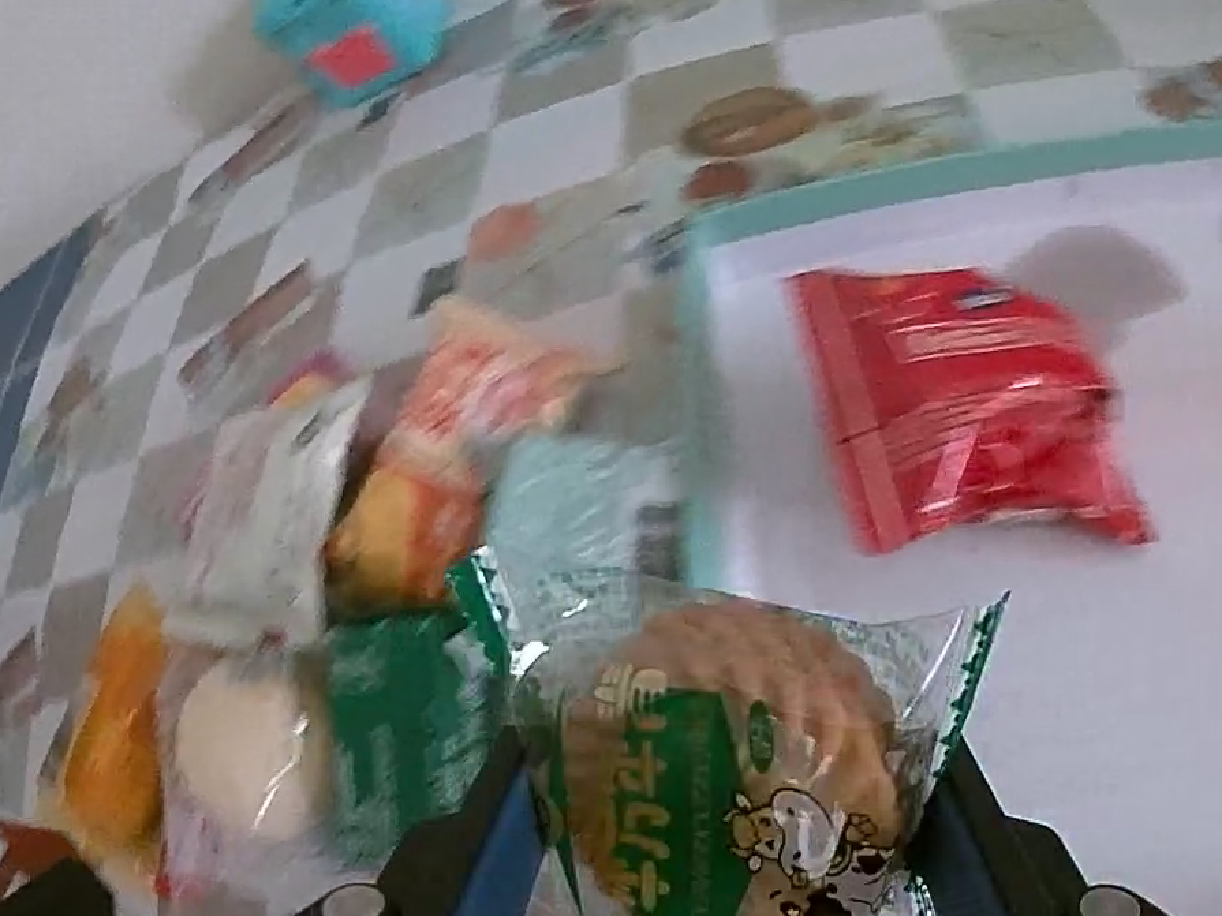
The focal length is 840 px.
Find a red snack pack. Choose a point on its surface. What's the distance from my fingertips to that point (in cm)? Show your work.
Where the fingertips would meet: pixel (728, 755), depth ~ 12.9 cm
Red snack pack: pixel (960, 417), depth ~ 16.7 cm
Forward = object depth - fingertip depth = 16.7 - 12.9 = 3.8 cm
Right of the fingertips ~ 4.8 cm
Down from the fingertips ~ -5.8 cm
Total distance = sqrt(forward**2 + right**2 + down**2) = sqrt(3.8**2 + 4.8**2 + (-5.8)**2) = 8.4 cm
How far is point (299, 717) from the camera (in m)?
0.217
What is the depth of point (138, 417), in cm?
35.6
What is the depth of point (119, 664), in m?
0.240
